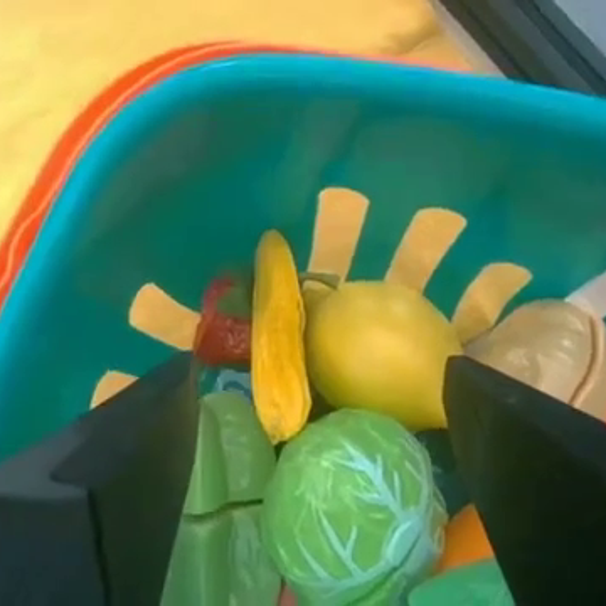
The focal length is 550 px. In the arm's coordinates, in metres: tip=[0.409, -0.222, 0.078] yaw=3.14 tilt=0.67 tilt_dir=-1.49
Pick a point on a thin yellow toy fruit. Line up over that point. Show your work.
Thin yellow toy fruit: pixel (280, 376)
Where the gripper would land: (318, 410)
Error right in the picture: about -0.010 m
Error up in the picture: about 0.010 m
Picture right, in the arm's axes = (cos(yaw), sin(yaw)) = (cos(3.14), sin(3.14)) = (-1.000, 0.002)
Picture up, in the arm's axes = (-sin(yaw), cos(yaw)) = (-0.002, -1.000)
Move = error right * picture right + error up * picture up = -0.010 * (-1.000, 0.002) + 0.010 * (-0.002, -1.000) = (0.010, -0.010) m
Target = tip + move = (0.409, -0.222) + (0.010, -0.010) = (0.419, -0.232) m
Distance to move = sqrt(0.010^2 + (-0.010)^2) = 0.014 m
Lined up before the move (within 0.02 m)? 0.014 < 0.02, so yes
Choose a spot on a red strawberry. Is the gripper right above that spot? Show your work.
Red strawberry: pixel (224, 329)
Where the gripper would land: (318, 410)
Error right in the picture: about -0.029 m
Error up in the picture: about 0.029 m
Picture right, in the arm's axes = (cos(yaw), sin(yaw)) = (cos(3.14), sin(3.14)) = (-1.000, 0.002)
Picture up, in the arm's axes = (-sin(yaw), cos(yaw)) = (-0.002, -1.000)
Move = error right * picture right + error up * picture up = -0.029 * (-1.000, 0.002) + 0.029 * (-0.002, -1.000) = (0.029, -0.029) m
Target = tip + move = (0.409, -0.222) + (0.029, -0.029) = (0.438, -0.251) m
Distance to move = sqrt(0.029^2 + (-0.029)^2) = 0.041 m
Lined up (within 0.02 m)? 0.041 >= 0.02, so no
